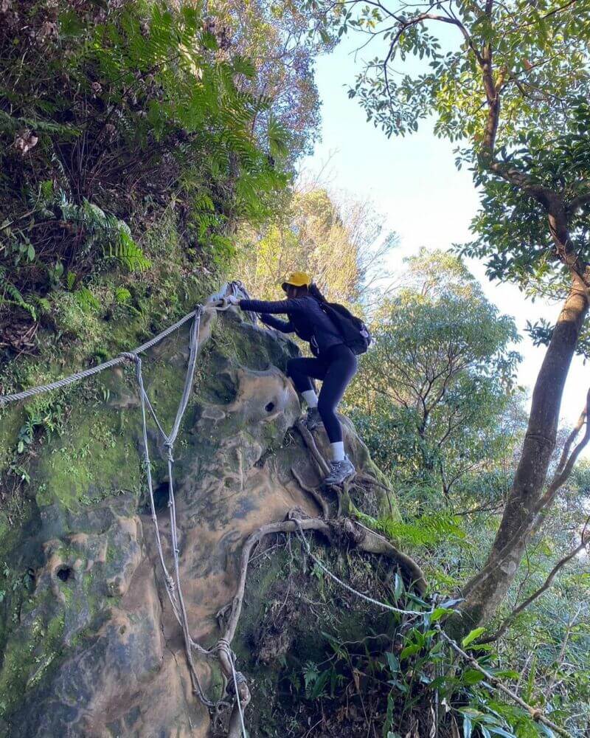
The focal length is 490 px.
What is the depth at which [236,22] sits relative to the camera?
31.7ft

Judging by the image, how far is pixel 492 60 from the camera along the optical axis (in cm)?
670

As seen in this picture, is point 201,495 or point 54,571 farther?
point 201,495

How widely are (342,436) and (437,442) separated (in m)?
5.48

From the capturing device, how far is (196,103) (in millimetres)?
3838

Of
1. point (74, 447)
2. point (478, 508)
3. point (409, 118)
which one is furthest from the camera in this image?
point (478, 508)

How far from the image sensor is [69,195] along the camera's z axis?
3.81 metres

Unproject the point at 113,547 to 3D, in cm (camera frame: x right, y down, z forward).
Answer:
(-130, 127, 352)

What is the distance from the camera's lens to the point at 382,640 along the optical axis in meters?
4.71

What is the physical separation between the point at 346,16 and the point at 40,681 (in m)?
8.44

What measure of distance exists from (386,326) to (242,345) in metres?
6.67

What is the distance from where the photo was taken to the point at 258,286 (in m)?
16.2

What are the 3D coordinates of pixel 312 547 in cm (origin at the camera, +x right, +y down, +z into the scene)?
(17, 176, 486)

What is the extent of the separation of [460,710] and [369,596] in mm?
1205

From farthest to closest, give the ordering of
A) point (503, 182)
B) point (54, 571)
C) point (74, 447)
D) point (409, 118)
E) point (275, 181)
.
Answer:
point (409, 118), point (503, 182), point (275, 181), point (74, 447), point (54, 571)

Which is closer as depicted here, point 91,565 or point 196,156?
point 91,565

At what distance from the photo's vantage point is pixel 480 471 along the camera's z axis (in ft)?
34.1

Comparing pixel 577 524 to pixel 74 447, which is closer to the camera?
pixel 74 447

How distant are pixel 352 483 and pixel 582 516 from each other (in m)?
8.45

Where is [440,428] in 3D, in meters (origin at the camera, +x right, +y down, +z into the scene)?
(3.13, 1.28, 10.60)

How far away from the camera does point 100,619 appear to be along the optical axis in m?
3.27

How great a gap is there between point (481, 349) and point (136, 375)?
26.9 feet

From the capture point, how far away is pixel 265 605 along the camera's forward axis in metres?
4.38
